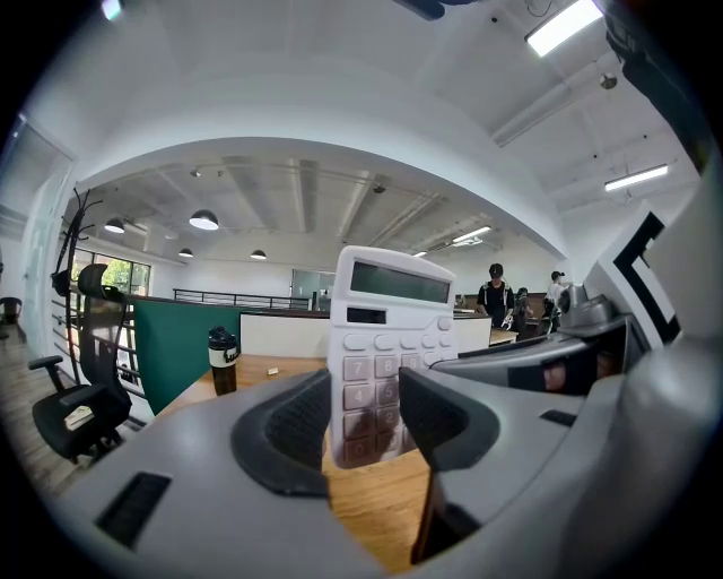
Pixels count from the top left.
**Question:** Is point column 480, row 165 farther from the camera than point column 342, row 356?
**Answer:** Yes.

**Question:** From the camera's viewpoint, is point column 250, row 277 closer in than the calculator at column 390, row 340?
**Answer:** No.

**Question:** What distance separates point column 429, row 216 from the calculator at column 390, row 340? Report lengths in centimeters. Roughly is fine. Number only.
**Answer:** 473

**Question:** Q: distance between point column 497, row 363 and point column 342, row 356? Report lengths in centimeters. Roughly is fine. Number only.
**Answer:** 9

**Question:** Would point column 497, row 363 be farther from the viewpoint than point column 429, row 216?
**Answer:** No.

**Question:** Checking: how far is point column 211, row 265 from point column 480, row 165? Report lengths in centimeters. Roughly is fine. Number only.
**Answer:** 748

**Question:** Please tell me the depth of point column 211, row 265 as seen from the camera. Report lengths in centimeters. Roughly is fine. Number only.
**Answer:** 487

